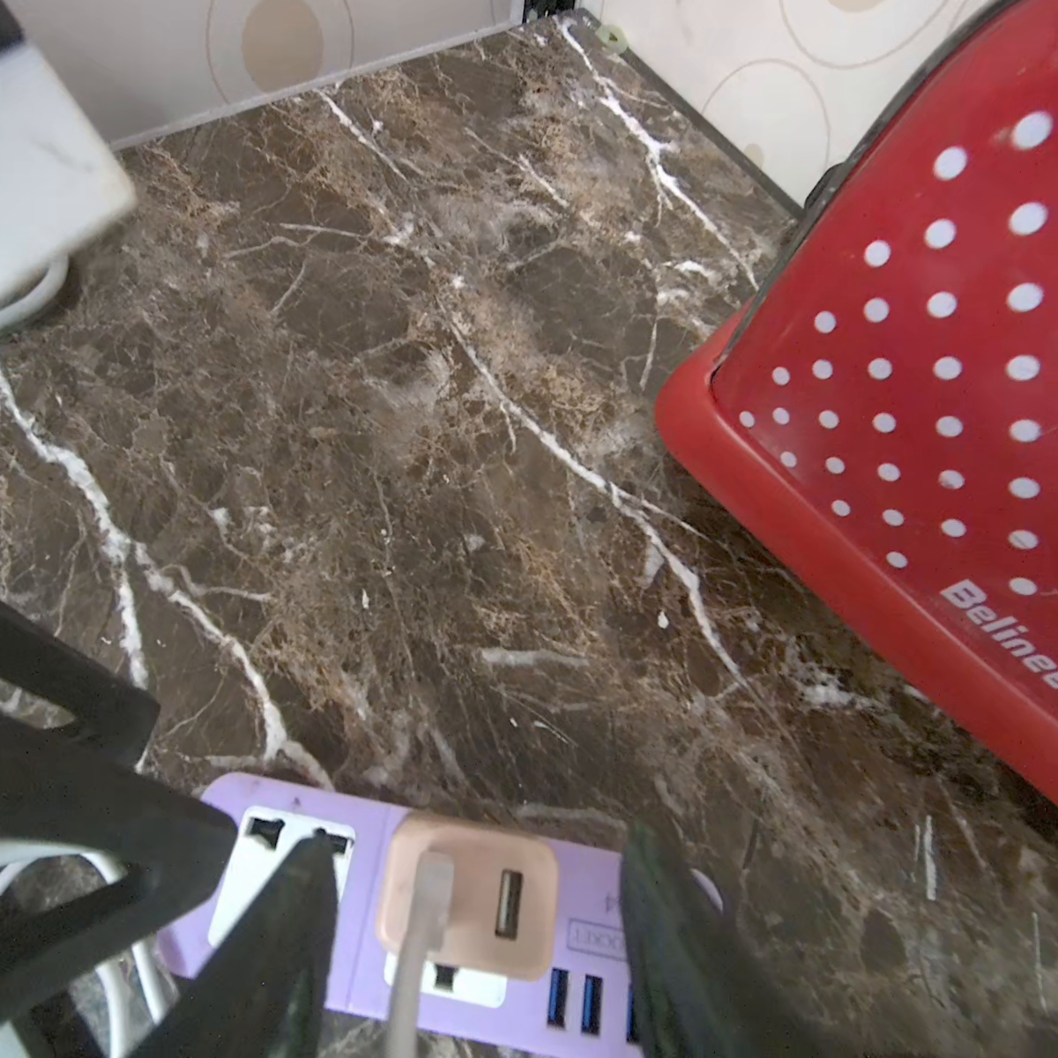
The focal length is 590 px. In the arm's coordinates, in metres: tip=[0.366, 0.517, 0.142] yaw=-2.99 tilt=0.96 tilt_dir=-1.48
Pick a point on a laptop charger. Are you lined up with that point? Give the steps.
Laptop charger: at (469, 898)
Where the gripper would land if lowered straight down: (463, 863)
Offset right in the image: about 0.001 m
Offset up in the image: about -0.006 m
Image right, in the arm's axes = (cos(yaw), sin(yaw)) = (cos(-2.99), sin(-2.99)) = (-0.989, -0.151)
Image up, in the arm's axes = (-sin(yaw), cos(yaw)) = (0.151, -0.989)
Move = offset right * image right + offset up * image up = 0.001 * (-0.989, -0.151) + (-0.006) * (0.151, -0.989) = (-0.002, 0.006) m
Target = tip + move = (0.366, 0.517) + (-0.002, 0.006) = (0.364, 0.523) m
Distance to move = sqrt((-0.002)^2 + 0.006^2) = 0.006 m
Lined up (within 0.02 m)? 0.006 < 0.02, so yes
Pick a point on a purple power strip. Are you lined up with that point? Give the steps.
Purple power strip: at (367, 824)
Where the gripper would land if lowered straight down: (463, 863)
Offset right in the image: about -0.027 m
Offset up in the image: about 0.009 m
Image right, in the arm's axes = (cos(yaw), sin(yaw)) = (cos(-2.99), sin(-2.99)) = (-0.989, -0.151)
Image up, in the arm's axes = (-sin(yaw), cos(yaw)) = (0.151, -0.989)
Move = offset right * image right + offset up * image up = -0.027 * (-0.989, -0.151) + 0.009 * (0.151, -0.989) = (0.028, -0.005) m
Target = tip + move = (0.366, 0.517) + (0.028, -0.005) = (0.394, 0.512) m
Distance to move = sqrt(0.028^2 + (-0.005)^2) = 0.028 m
Lined up (within 0.02 m)? 0.028 >= 0.02, so no
